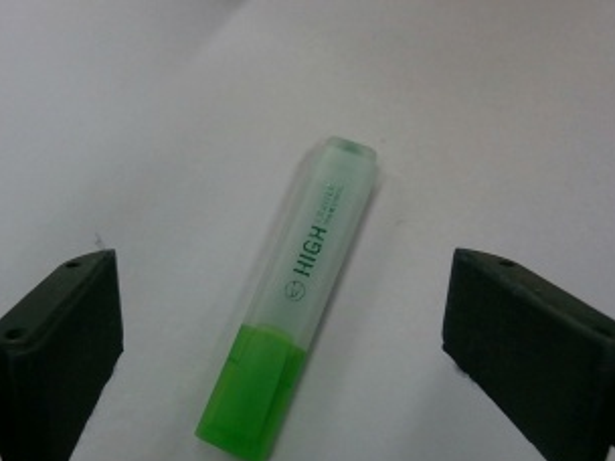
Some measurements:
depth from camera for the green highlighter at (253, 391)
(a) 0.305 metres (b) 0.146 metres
b
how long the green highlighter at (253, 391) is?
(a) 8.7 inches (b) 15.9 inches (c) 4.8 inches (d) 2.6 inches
c
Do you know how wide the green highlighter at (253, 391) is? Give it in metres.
0.025 metres.
